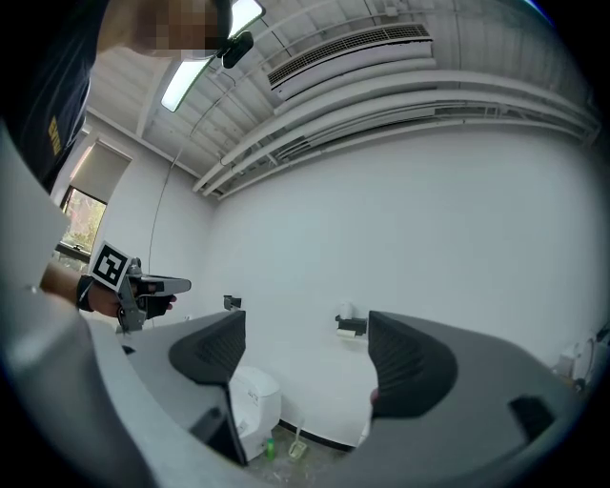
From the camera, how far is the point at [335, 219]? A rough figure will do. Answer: 100 centimetres
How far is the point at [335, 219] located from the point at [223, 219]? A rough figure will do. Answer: 168 centimetres
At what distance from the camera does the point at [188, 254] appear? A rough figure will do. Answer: 172 centimetres
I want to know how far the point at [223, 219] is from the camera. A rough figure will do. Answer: 191 centimetres
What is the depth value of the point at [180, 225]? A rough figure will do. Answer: 167 centimetres
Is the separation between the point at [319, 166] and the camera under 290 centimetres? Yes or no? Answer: Yes
